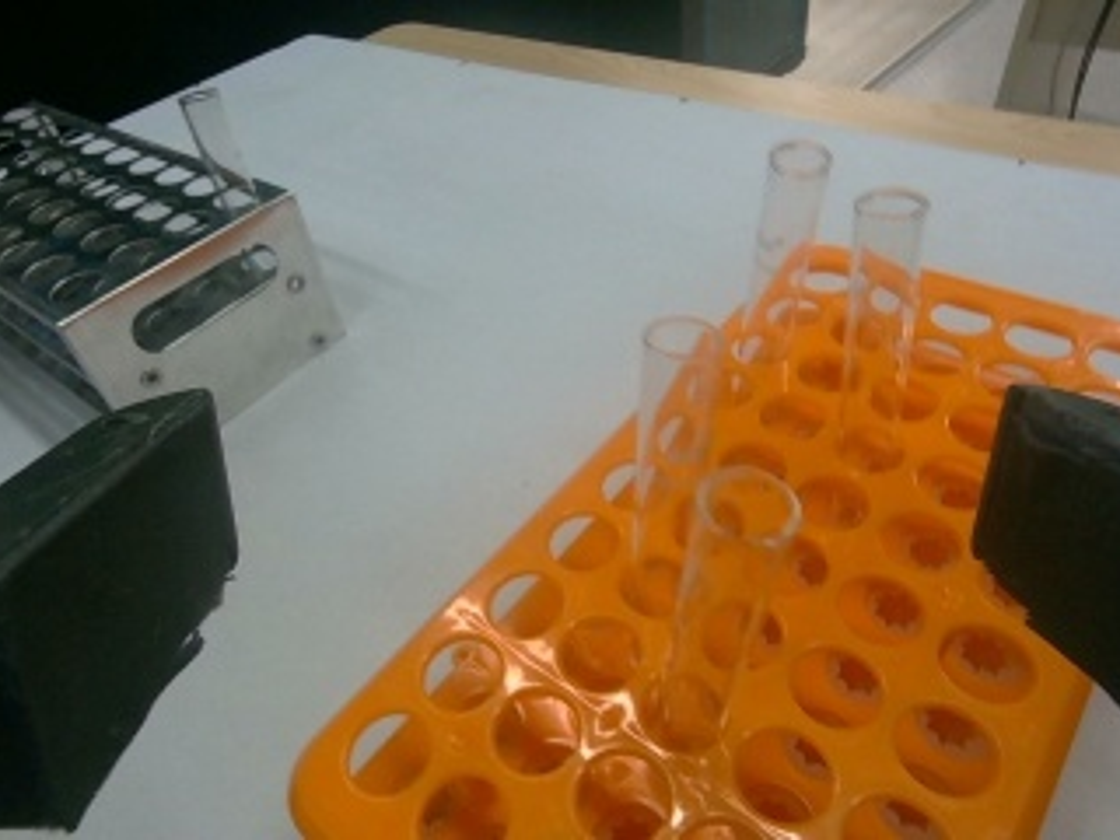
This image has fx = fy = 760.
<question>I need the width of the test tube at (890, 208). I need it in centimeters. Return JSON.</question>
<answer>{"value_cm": 1.5}</answer>
